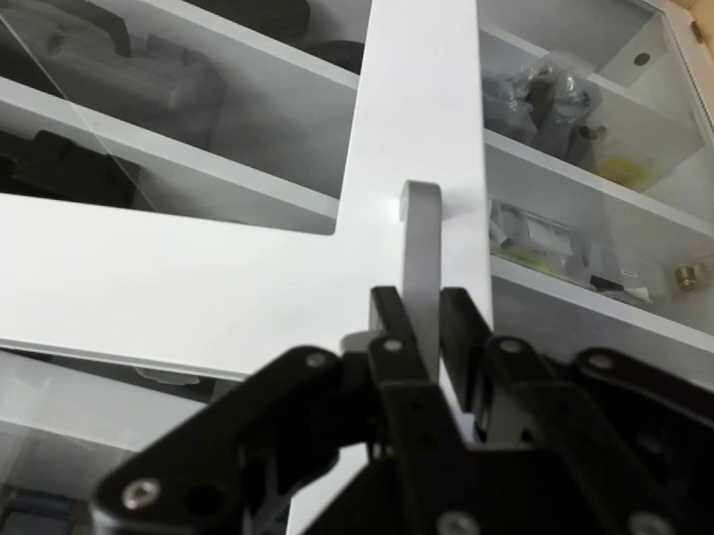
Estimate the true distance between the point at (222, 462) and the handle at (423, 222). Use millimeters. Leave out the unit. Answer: 119
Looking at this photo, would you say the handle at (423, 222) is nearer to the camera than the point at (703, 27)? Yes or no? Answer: yes
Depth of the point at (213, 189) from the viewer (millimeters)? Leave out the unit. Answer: 515
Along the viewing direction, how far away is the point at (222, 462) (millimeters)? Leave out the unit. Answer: 88
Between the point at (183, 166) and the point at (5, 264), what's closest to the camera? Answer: point at (5, 264)
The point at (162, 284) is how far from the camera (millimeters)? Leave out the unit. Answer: 181
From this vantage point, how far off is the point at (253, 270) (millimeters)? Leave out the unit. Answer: 189
